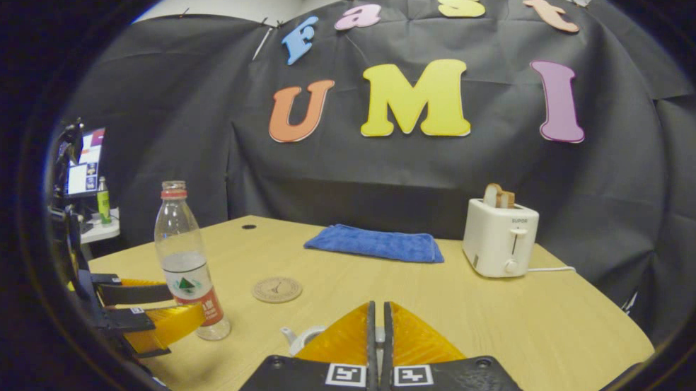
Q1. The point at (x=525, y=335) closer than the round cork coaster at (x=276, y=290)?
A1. yes

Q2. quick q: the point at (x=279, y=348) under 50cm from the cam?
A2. yes

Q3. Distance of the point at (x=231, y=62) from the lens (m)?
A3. 0.988m

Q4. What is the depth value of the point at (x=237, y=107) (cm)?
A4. 105.9cm

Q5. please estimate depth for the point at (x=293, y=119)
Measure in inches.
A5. 35.2in

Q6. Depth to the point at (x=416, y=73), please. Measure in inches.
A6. 24.8in

